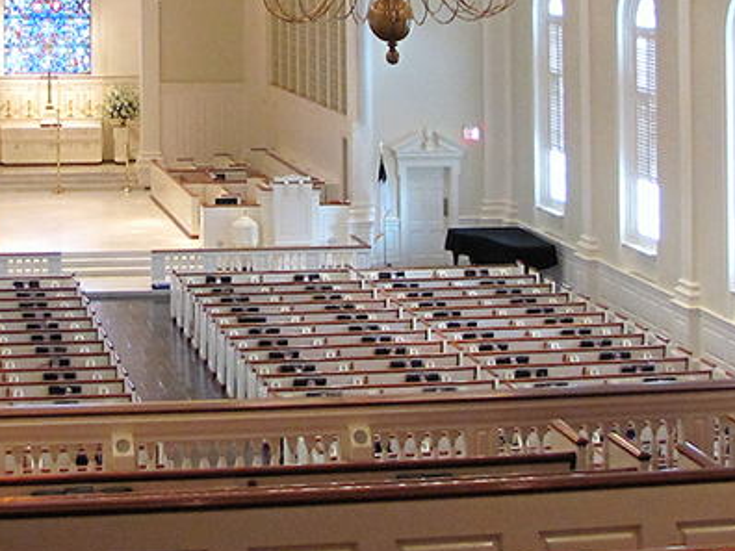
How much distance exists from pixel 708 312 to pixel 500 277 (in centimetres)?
216

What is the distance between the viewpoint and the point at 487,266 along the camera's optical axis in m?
22.0

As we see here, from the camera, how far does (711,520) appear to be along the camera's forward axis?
6.48m

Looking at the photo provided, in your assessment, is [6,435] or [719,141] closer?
[6,435]

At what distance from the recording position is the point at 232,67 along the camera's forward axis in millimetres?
31141

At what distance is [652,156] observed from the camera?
20.7 m

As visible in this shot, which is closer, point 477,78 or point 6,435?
point 6,435

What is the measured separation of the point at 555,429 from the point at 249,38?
23.4m

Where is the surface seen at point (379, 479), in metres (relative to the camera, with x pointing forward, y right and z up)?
(7.03, 0.04, -0.78)

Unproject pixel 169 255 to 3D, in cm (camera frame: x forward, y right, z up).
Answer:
(2280, -248, 25)

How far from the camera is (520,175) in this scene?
24.8 meters

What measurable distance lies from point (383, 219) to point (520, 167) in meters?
1.97

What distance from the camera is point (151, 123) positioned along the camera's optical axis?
100ft

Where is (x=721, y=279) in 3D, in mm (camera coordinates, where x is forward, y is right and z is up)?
(18949, 3592, -34)

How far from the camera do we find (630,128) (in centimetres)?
2110

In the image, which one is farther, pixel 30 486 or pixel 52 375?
pixel 52 375

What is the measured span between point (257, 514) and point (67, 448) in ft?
9.89

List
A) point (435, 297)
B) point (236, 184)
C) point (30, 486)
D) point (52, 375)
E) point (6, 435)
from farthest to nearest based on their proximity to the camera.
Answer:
point (236, 184) → point (435, 297) → point (52, 375) → point (6, 435) → point (30, 486)

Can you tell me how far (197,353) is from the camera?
19332 mm

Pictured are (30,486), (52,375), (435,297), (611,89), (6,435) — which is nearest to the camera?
(30,486)

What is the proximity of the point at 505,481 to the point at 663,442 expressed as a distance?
4.22 metres

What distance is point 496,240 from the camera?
2341cm

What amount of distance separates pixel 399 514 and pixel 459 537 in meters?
0.23
